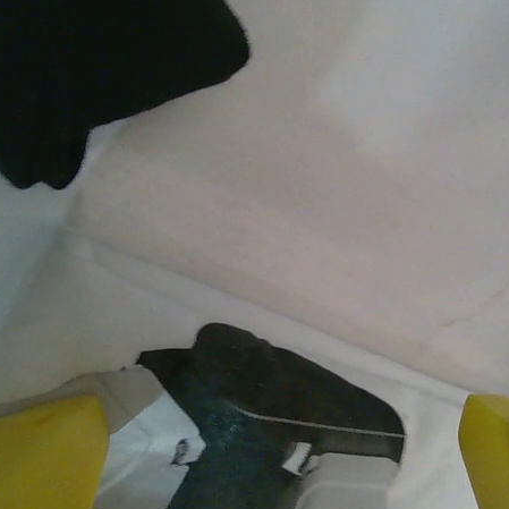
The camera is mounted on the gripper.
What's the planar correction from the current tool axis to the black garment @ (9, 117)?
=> left: 4.1 cm and up: 6.2 cm
